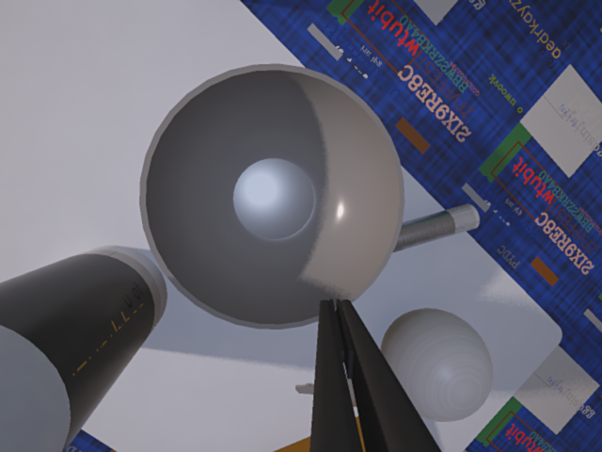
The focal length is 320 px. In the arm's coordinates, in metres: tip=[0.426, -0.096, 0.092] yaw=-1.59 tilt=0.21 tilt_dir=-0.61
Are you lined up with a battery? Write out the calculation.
Battery: at (436, 226)
Where the gripper would land: (294, 246)
Error right in the image ≈ 0.096 m
Error up in the image ≈ 0.013 m
Image right, in the arm's axes = (cos(yaw), sin(yaw)) = (cos(-1.59), sin(-1.59)) = (-0.019, -1.000)
Image up, in the arm's axes = (-sin(yaw), cos(yaw)) = (1.000, -0.019)
Move = error right × image right + error up × image up = 0.096 × (-0.019, -1.000) + 0.013 × (1.000, -0.019) = (0.011, -0.096) m
New position = tip + move = (0.426, -0.096) + (0.011, -0.096) = (0.437, -0.192) m
Length of the move = √(0.011² + (-0.096)²) = 0.097 m
Lined up (within 0.02 m)? 0.097 ≥ 0.02, so no
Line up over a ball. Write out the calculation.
Ball: at (439, 363)
Where the gripper would land: (294, 246)
Error right in the image ≈ 0.074 m
Error up in the image ≈ -0.059 m
Image right, in the arm's axes = (cos(yaw), sin(yaw)) = (cos(-1.59), sin(-1.59)) = (-0.019, -1.000)
Image up, in the arm's axes = (-sin(yaw), cos(yaw)) = (1.000, -0.019)
Move = error right × image right + error up × image up = 0.074 × (-0.019, -1.000) + (-0.059) × (1.000, -0.019) = (-0.060, -0.073) m
New position = tip + move = (0.426, -0.096) + (-0.060, -0.073) = (0.366, -0.169) m
Length of the move = √((-0.060)² + (-0.073)²) = 0.094 m
Already lined up (within 0.02 m)? 0.094 ≥ 0.02, so no
